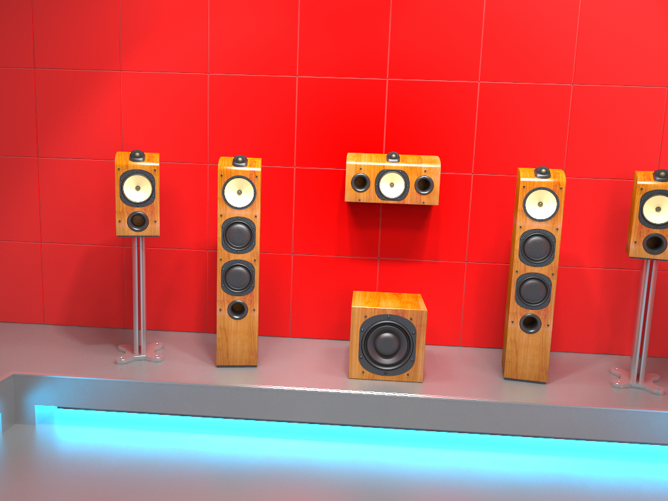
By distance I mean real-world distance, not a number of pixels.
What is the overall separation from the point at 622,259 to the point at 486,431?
53.5 inches

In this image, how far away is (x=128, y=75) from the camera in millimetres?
3262

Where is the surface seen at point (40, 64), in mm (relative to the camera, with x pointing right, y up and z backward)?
(-1667, 1057, -3282)

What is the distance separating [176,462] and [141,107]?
6.39 feet

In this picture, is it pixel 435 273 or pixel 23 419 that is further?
pixel 435 273

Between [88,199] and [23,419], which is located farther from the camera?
[88,199]

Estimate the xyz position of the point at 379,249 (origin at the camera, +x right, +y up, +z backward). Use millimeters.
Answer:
(264, 6, -3320)

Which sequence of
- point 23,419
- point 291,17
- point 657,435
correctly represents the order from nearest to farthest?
1. point 657,435
2. point 23,419
3. point 291,17

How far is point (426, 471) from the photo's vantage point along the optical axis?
2454mm

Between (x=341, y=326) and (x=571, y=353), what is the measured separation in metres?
1.33

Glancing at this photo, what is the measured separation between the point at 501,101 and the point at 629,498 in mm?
2016

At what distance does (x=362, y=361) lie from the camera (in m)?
2.79

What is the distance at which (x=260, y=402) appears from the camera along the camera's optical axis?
266 centimetres

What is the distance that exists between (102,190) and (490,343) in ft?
7.96

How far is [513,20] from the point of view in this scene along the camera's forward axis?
3101 mm

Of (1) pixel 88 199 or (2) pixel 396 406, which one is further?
(1) pixel 88 199

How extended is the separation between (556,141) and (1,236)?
325 cm

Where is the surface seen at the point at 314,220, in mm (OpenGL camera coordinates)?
(-110, 174, -3318)

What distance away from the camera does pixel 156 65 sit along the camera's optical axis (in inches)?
128

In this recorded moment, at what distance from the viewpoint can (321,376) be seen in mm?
2825

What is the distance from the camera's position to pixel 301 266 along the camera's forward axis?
336 centimetres

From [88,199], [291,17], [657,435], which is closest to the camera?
[657,435]

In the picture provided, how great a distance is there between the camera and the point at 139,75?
3259 mm
